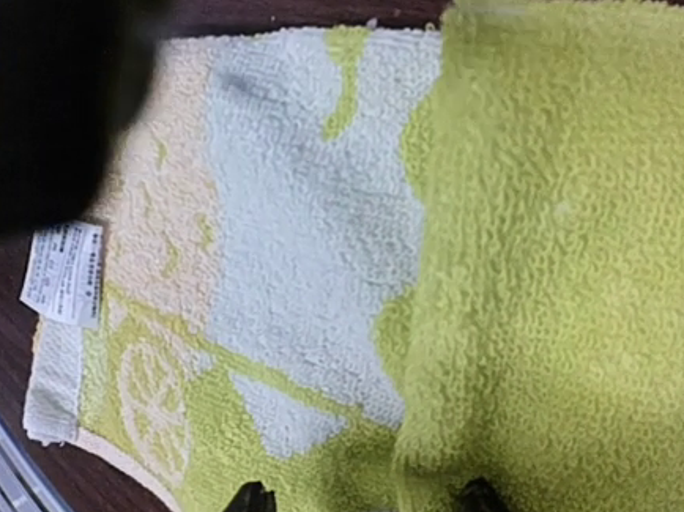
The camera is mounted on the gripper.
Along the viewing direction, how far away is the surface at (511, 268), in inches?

2.8 in

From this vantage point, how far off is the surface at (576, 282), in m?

0.069 m

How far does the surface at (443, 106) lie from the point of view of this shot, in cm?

7.4 cm

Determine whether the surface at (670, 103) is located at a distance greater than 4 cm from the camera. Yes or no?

yes

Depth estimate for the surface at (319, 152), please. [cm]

10.0 cm

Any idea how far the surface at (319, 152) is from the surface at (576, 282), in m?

0.053 m

